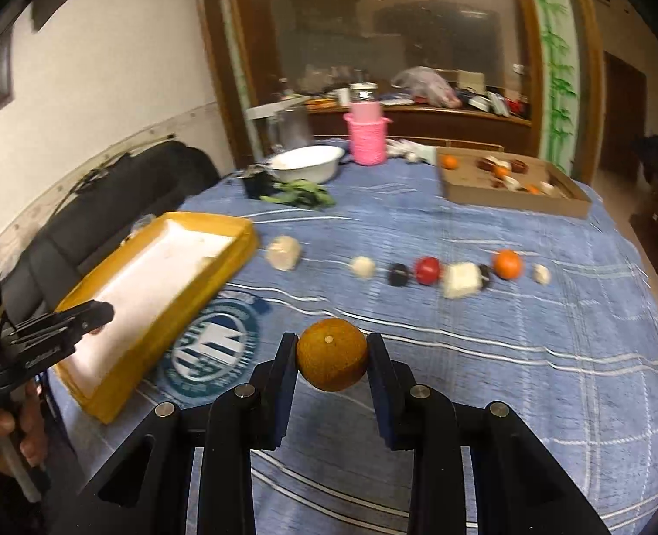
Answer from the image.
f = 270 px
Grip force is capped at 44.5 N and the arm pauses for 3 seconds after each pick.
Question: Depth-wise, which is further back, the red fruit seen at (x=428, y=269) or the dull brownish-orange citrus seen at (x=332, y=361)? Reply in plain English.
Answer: The red fruit is farther.

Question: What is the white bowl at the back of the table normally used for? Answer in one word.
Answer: Holding

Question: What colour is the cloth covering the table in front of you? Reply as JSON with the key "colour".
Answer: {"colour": "blue"}

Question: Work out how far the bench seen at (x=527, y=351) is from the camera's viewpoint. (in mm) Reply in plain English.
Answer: Roughly 183 millimeters.

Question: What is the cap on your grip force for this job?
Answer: 44.5 N

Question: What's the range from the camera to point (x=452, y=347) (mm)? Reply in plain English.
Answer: It's roughly 206 millimeters from the lens.

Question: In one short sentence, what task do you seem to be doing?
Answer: I seem to be picking up a round orange fruit from the table.

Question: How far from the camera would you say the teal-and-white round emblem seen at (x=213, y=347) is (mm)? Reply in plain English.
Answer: 242 millimeters or so.

